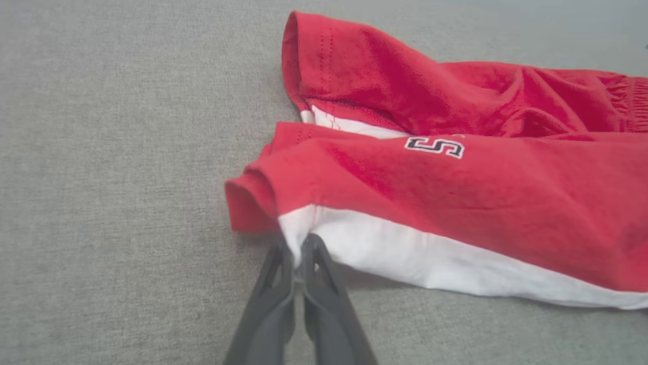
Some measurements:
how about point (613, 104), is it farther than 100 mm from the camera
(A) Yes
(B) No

A

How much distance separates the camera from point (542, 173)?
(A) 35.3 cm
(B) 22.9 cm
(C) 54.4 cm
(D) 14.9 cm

D

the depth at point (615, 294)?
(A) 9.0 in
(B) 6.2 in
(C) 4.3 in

B

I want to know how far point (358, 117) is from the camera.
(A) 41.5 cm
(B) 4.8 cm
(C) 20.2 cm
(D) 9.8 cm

C

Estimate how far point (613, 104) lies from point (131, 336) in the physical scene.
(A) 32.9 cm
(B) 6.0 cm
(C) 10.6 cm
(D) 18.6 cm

A

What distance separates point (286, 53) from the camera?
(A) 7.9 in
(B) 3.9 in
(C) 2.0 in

A

